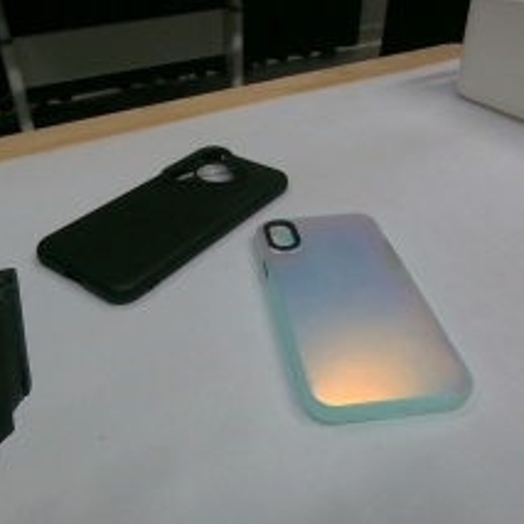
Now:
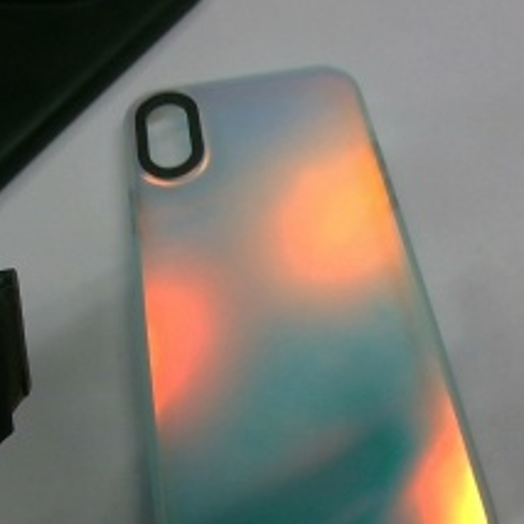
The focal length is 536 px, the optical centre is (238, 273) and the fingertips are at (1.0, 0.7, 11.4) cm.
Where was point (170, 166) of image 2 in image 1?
[284, 245]
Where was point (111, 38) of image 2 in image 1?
[245, 199]
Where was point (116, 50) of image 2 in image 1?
[248, 204]
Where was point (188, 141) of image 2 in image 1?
[291, 238]
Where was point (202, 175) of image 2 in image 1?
[300, 250]
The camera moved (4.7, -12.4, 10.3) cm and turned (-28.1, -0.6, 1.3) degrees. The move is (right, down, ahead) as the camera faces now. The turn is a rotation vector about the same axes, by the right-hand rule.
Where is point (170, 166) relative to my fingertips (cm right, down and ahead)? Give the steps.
Match in image 1: (284, 245)
Lens distortion: small
With the camera's turn undone = (284, 245) rotated by (28.1, 0.6, -1.3) degrees = (294, -52)
Shift in y = -52 - 166 = -218 px
Pixels from centre = -52 - 273 = -325 px
Depth = (focal length * move down - pixels from centre * move ahead) / shift = (536 * (-12.4) - (-325) * 10.3) / (-218) = (-6646.4 - (-3347.5)) / (-218) = -3298.9 / (-218) = 15.1 cm
Right of the camera = (x - centre x) * depth / focal length = (170 - 238) * 15.1 / 536 = -1.9 cm
Down from the camera = (y - centre y) * depth / focal length = (166 - 273) * 15.1 / 536 = -3.0 cm
From the fingertips = (right, down, depth) - fingertips = (-1.9, -3.0, 15.1) - (1.0, 0.7, 11.4) = (-2.9, -3.7, 3.7) cm
If I closed now, would that point be between the fingertips? no
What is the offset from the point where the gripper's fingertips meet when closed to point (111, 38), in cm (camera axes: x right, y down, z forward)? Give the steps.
Match in image 1: (245, 199)
Lens distortion: small
With the camera's turn undone = (245, 199) rotated by (28.1, 0.6, -1.3) degrees = (247, -116)
Shift in y = -116 - 38 = -154 px
Pixels from centre = -116 - 273 = -389 px
Depth = (focal length * move down - pixels from centre * move ahead) / shift = (536 * (-12.4) - (-389) * 10.3) / (-154) = (-6646.4 - (-4006.7)) / (-154) = -2639.7 / (-154) = 17.1 cm
Right of the camera = (x - centre x) * depth / focal length = (111 - 238) * 17.1 / 536 = -4.1 cm
Down from the camera = (y - centre y) * depth / focal length = (38 - 273) * 17.1 / 536 = -7.5 cm
From the fingertips = (right, down, depth) - fingertips = (-4.1, -7.5, 17.1) - (1.0, 0.7, 11.4) = (-5.1, -8.2, 5.7) cm
If I closed now, would that point be between the fingertips? no
